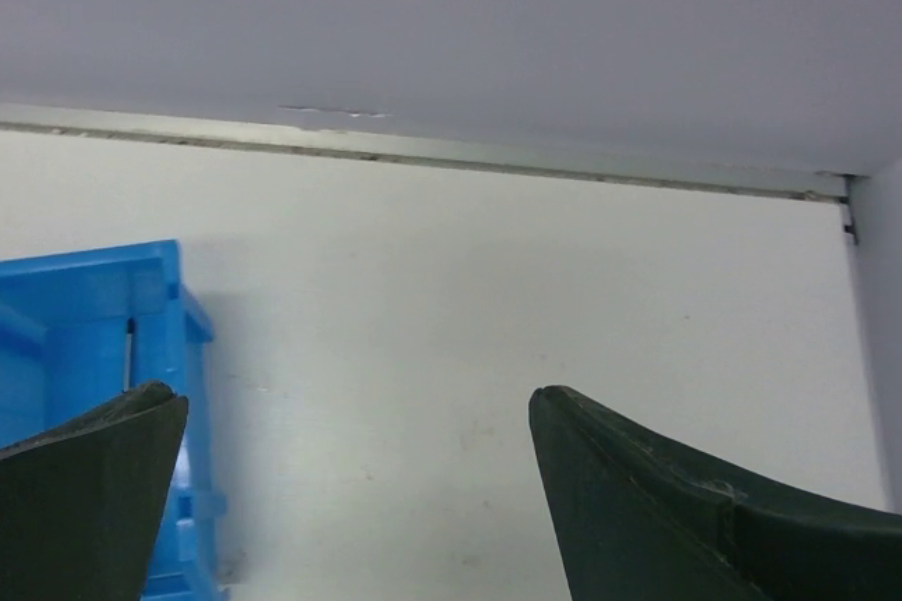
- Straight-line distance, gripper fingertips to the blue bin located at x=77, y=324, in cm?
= 41.4
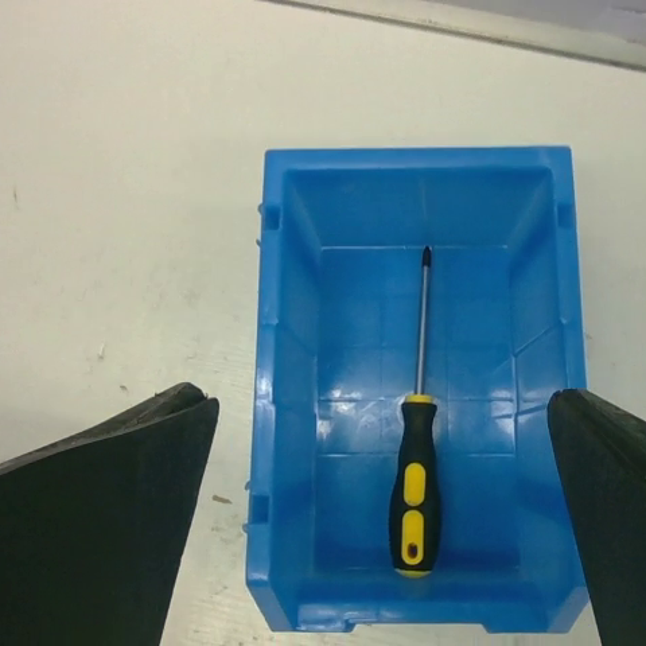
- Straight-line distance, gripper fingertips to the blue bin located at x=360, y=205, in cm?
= 19.5
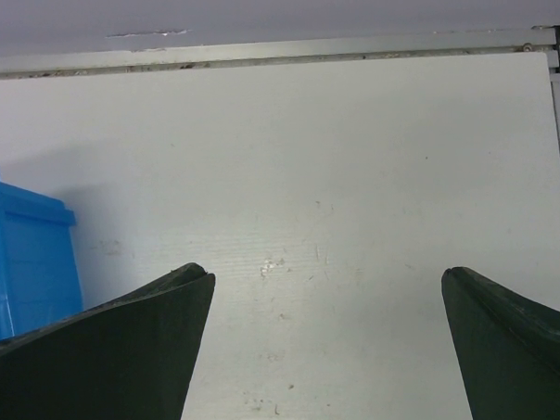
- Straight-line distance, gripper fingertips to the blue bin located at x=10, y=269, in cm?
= 33.4
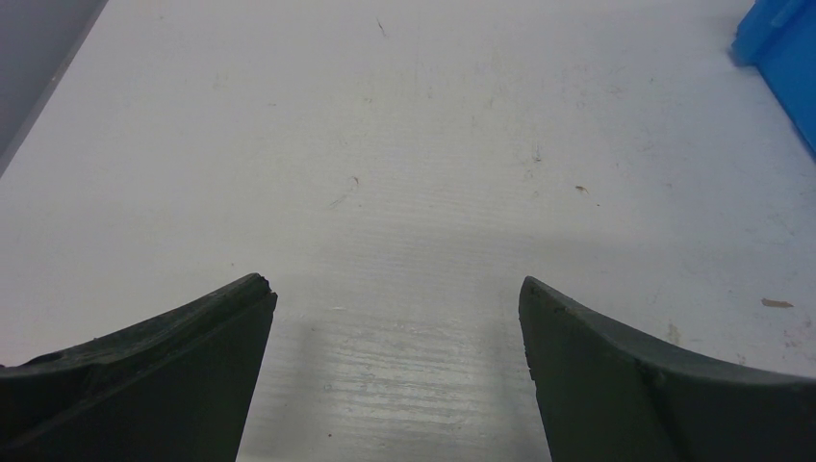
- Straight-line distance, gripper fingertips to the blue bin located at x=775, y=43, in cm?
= 25.2
